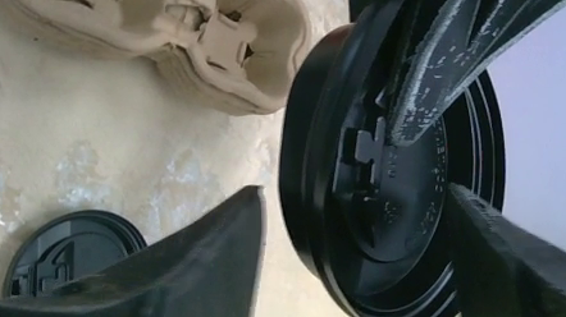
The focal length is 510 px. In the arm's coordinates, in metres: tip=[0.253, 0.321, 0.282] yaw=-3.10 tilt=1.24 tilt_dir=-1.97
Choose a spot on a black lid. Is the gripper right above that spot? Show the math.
Black lid: pixel (80, 243)
Spot straight below the gripper: (353, 196)
Offset right in the image ~ 0.031 m, after correcting for the viewing angle (in raw pixels, the point is left of the landing spot)
Offset up in the image ~ -0.025 m
Image right, in the arm's axes = (cos(yaw), sin(yaw)) = (cos(-3.10), sin(-3.10)) = (-0.999, -0.042)
Image up, in the arm's axes = (-sin(yaw), cos(yaw)) = (0.042, -0.999)
Move = offset right * image right + offset up * image up = 0.031 * (-0.999, -0.042) + (-0.025) * (0.042, -0.999) = (-0.032, 0.024) m
New position = tip + move = (0.253, 0.321) + (-0.032, 0.024) = (0.221, 0.345) m
Distance to move = sqrt((-0.032)**2 + 0.024**2) = 0.040 m
Lined up (within 0.02 m)? 0.040 >= 0.02, so no
